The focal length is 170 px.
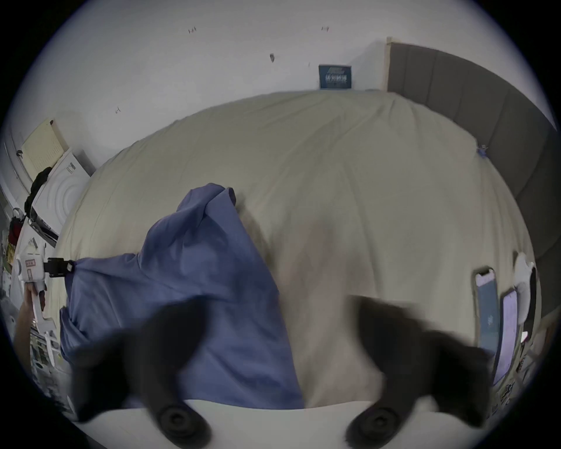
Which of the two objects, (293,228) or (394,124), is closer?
(293,228)

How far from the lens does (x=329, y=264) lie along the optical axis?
0.537 ft

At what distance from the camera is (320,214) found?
196 mm

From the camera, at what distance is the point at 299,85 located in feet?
2.134

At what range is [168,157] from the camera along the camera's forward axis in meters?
0.365

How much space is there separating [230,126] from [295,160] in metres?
0.270

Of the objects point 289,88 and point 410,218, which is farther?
point 289,88

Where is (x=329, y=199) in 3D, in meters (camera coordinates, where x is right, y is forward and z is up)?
(0.062, 0.206, 0.033)

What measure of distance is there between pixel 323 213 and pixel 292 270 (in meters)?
0.079

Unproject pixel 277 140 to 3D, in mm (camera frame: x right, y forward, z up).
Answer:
(-7, 303, 167)

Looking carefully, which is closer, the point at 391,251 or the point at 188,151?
the point at 391,251

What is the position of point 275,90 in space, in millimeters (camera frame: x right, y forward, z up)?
(-29, 668, 683)

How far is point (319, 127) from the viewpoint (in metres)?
0.314

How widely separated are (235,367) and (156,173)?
0.431 m

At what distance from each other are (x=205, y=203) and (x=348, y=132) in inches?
12.01

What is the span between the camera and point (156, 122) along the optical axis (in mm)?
676

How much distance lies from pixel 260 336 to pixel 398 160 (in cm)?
33.3

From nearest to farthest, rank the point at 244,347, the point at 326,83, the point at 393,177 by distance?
1. the point at 244,347
2. the point at 393,177
3. the point at 326,83

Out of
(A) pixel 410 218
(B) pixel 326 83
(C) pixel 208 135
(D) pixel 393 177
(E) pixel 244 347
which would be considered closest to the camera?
(E) pixel 244 347

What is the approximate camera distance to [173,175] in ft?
0.989

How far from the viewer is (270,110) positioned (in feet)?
1.384

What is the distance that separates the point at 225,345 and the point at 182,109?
1042 millimetres

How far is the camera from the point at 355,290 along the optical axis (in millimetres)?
146
